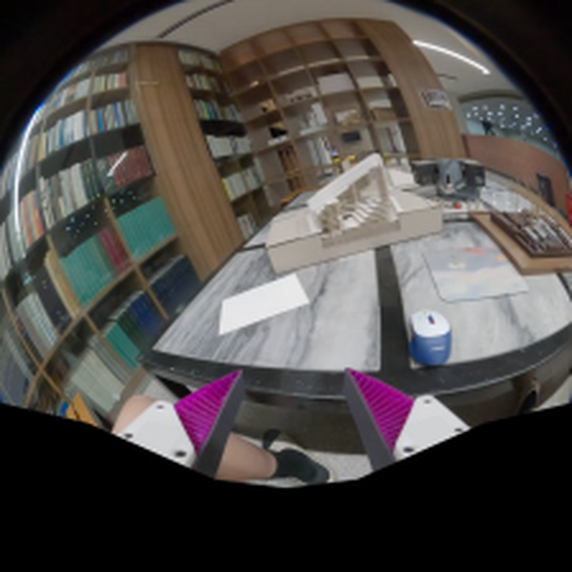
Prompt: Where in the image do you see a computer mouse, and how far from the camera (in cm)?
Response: (430, 335), 25 cm

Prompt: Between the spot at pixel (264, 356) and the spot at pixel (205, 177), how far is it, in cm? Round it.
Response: 195 cm

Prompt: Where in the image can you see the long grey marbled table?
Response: (346, 277)

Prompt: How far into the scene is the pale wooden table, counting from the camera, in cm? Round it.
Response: I can't spot any pale wooden table.

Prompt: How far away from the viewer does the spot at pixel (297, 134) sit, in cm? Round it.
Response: 261 cm

